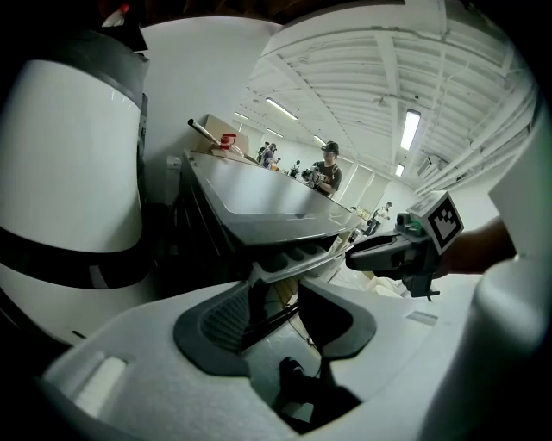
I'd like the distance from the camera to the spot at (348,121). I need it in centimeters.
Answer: Roughly 279.8 cm.
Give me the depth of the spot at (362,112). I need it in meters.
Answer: Roughly 2.027 m.
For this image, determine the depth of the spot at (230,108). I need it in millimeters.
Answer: Roughly 1148 mm.
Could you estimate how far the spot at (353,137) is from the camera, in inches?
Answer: Roughly 140.1 in.
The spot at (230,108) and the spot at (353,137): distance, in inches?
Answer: Roughly 164.7 in.
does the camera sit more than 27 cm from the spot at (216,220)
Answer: No.
